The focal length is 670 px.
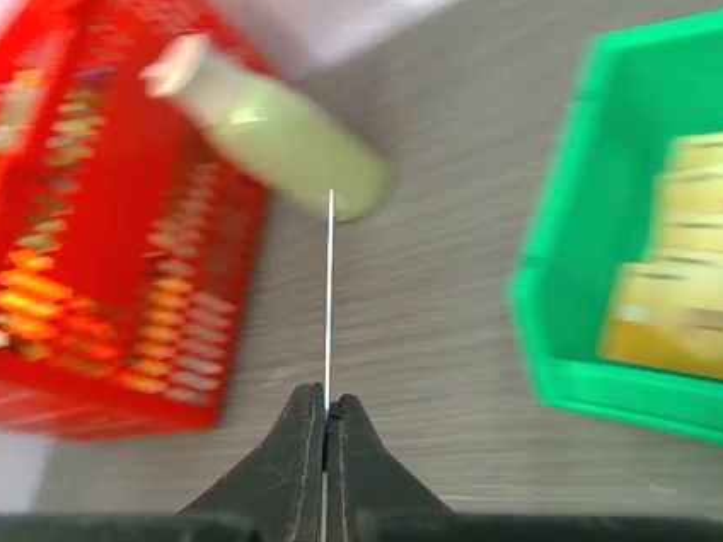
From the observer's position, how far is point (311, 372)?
1.669 feet

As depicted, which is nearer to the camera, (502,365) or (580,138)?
(580,138)

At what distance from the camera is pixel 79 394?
0.464m

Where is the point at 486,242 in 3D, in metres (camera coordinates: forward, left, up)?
(0.446, -0.082, 0.018)

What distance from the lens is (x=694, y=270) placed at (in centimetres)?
33.4

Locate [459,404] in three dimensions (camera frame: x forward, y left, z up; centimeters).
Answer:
(40.2, -5.9, -8.1)

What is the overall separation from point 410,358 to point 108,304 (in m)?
0.231

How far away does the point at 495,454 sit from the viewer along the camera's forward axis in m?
0.370

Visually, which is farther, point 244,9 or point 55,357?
point 244,9

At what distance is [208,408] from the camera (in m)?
0.551

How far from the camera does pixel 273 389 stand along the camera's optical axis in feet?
1.741

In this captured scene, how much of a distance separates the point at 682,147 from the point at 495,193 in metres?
0.124

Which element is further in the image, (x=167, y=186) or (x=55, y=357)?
(x=167, y=186)

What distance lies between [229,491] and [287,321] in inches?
18.61

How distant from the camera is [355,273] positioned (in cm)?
52.4

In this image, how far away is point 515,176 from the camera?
0.454m

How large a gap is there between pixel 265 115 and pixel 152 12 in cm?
19.0

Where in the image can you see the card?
[328,292]
